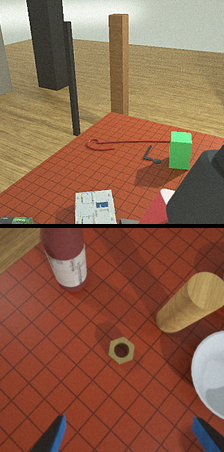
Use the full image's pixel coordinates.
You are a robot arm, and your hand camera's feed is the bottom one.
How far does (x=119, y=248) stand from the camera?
27.9 centimetres

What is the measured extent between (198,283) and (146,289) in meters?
0.102

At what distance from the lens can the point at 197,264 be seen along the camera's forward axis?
0.286 metres

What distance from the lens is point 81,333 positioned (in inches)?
9.57

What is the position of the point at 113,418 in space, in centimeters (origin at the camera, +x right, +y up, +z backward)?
(0.1, -10.2, -22.3)

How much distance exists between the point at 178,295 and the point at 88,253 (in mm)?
164

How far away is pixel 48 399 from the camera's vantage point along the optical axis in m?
0.220

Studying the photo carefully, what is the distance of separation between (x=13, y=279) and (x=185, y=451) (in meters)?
0.337

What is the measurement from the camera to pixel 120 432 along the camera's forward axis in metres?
0.221

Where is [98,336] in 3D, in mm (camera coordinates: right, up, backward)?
(-20, 6, -245)

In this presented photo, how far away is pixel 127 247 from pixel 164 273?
0.243 ft

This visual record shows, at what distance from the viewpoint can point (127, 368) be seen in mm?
239

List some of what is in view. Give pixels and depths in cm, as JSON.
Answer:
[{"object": "cylinder", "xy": [192, 302], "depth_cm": 17.0}, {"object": "bottle", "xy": [65, 256], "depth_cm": 18.0}, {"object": "nut", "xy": [125, 344], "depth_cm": 23.2}]

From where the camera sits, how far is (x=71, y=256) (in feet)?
0.601

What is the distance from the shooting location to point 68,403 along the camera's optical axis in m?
0.222
